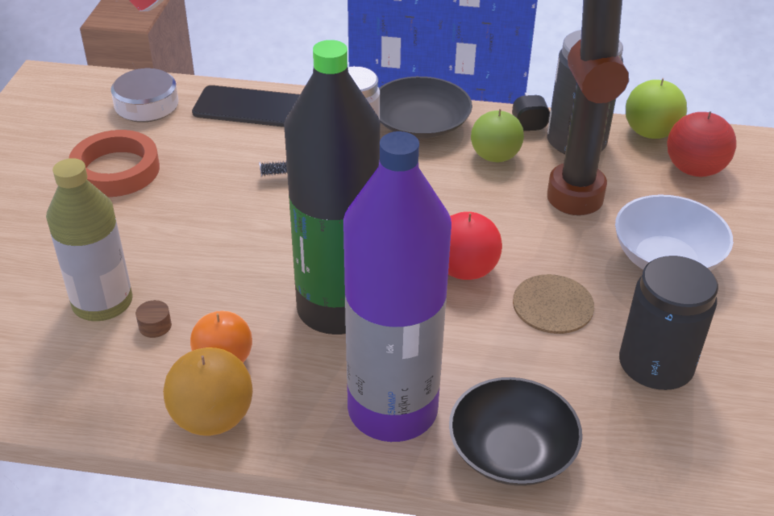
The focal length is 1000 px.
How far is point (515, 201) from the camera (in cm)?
120.6
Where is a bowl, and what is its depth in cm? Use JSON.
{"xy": [515, 430], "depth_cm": 94.4}
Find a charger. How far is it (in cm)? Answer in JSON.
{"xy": [531, 112], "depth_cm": 129.3}
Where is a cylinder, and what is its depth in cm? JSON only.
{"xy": [153, 318], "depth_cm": 102.3}
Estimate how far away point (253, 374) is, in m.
1.00
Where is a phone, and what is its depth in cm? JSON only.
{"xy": [244, 105], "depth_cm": 133.7}
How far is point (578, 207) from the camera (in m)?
1.17
